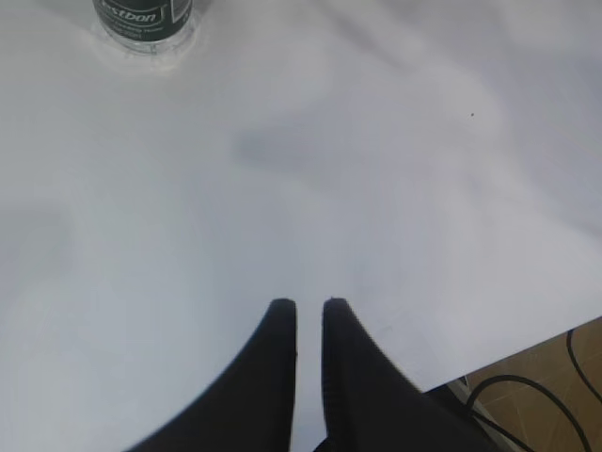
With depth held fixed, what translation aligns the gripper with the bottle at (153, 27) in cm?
9.0 cm to the left and 7.5 cm up
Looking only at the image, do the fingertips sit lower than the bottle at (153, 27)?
yes
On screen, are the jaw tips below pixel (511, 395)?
no
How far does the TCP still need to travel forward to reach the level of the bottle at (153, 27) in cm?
~19.4 cm
